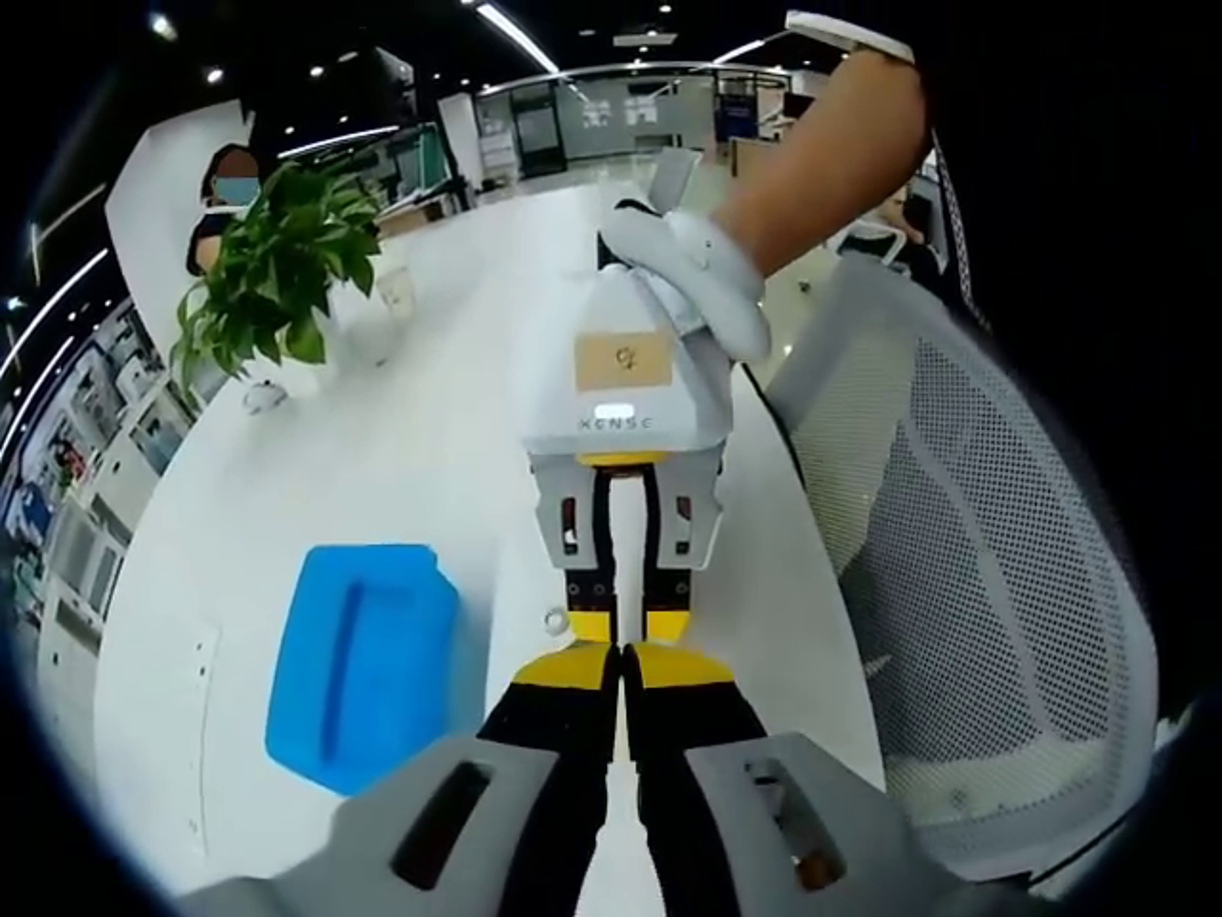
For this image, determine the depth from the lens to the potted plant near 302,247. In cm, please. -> 33.2
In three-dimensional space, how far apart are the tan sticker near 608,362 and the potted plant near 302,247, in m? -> 0.514
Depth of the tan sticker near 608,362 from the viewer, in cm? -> 10.1
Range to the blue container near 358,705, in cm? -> 19.9
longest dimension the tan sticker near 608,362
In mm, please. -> 24
